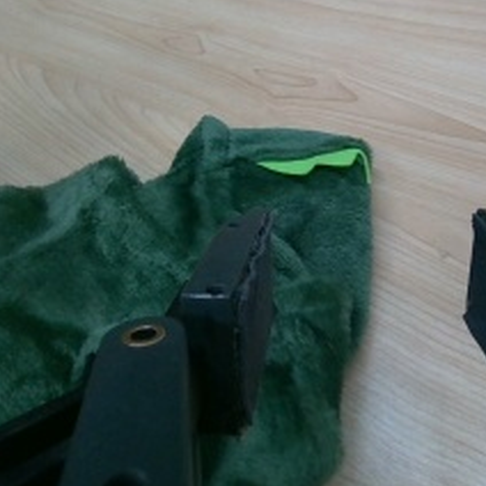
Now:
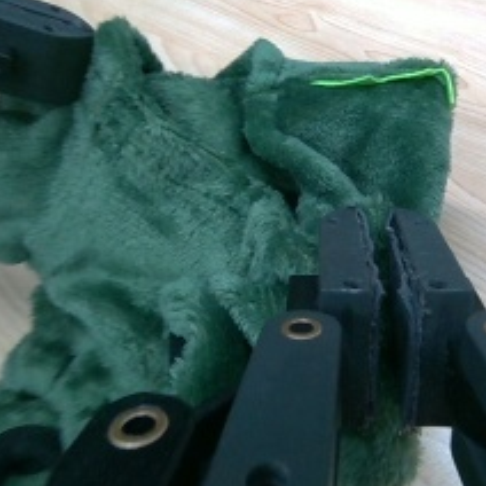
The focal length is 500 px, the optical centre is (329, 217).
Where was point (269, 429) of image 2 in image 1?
on the gripper
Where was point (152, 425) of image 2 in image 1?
on the gripper
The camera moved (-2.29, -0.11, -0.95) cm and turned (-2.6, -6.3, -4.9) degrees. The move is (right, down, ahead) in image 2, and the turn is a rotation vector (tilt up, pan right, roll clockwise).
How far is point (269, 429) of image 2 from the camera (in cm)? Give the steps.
Same point in image 1: it moves with the camera, so can't triangulate
Depth ≈ 5.2 cm
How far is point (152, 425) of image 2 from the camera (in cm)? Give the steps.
Same point in image 1: it moves with the camera, so can't triangulate
Depth ≈ 5.7 cm
